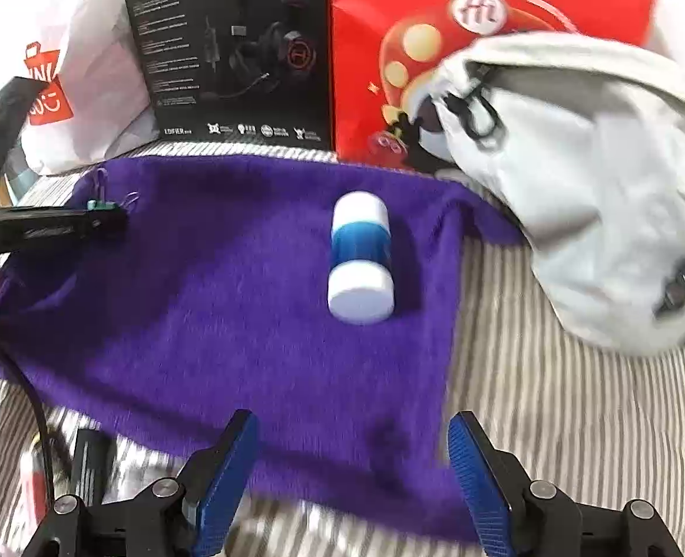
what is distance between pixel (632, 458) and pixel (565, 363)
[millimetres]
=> I get 79 mm.
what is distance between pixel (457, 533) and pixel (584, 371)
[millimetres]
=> I get 132 mm.
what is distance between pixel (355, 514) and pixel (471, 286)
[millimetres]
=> I get 162 mm.
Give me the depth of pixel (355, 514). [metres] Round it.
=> 0.12 m or so.
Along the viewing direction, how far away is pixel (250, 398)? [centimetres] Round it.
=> I'd say 18 cm.
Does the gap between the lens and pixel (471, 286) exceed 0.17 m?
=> Yes.
